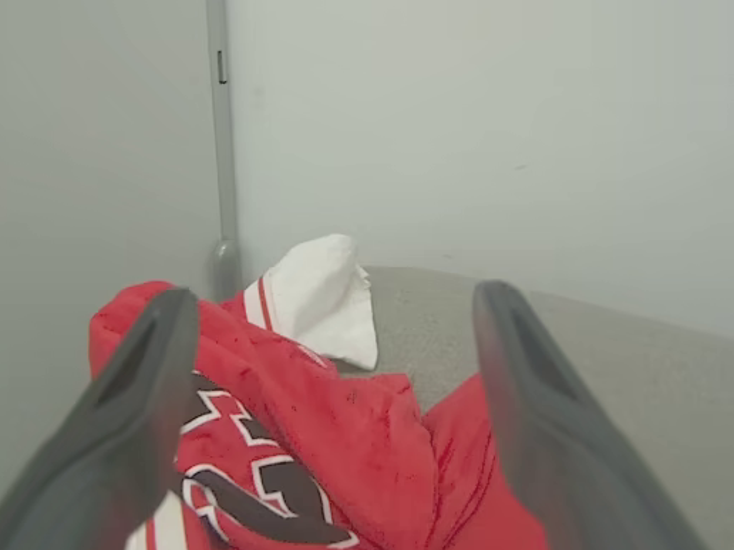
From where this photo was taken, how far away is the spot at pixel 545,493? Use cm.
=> 7.8 cm.
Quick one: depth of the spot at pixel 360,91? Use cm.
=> 72.1 cm.
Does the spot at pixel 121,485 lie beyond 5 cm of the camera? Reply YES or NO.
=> YES.
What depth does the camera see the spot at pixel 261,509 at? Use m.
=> 0.267 m.
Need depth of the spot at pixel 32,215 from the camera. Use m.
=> 0.580 m.
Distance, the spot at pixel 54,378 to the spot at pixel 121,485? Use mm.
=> 629 mm.
